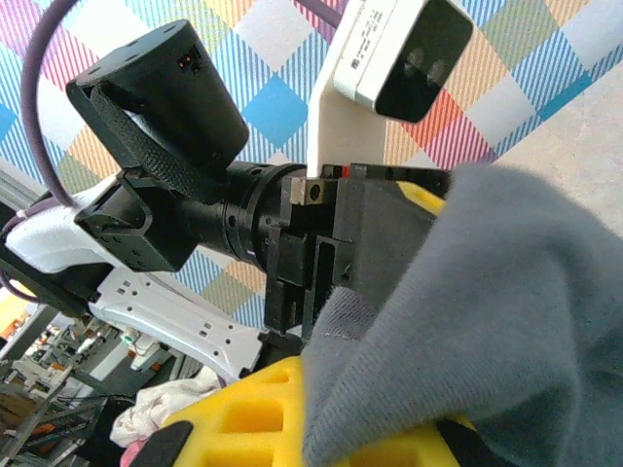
**For this image, determine the depth of point [192, 355]. Answer in inches. Tell me briefly.**
Looks like 17.3 inches.

**How far away from the viewer does point [420, 277] sit, in inches? Tell me briefly.**
It's 2.7 inches away.

**distance camera point [131, 440]
Answer in inches. Tell me briefly.**
Depth: 26.3 inches.

**Depth reading at point [448, 259], in inches? Tell me briefly.**
The depth is 2.7 inches.

**depth of point [112, 341]
Answer in inches. Tell me briefly.**
Approximately 127.6 inches.

